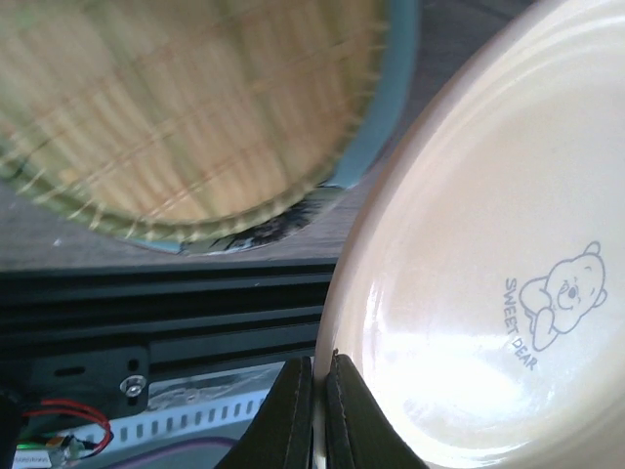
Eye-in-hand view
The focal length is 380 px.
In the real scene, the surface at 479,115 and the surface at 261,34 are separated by 11.4 centimeters, point to point.
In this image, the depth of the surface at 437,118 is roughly 7.5 centimeters.
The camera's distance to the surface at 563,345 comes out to 14.2 centimeters.
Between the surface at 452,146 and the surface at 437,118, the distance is 2.7 centimeters.
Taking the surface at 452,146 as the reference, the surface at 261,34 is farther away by 7.0 centimeters.
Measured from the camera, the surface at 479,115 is 9.7 centimeters away.
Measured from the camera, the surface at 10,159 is 14.7 centimeters away.
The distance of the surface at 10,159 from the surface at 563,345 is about 22.3 centimeters.
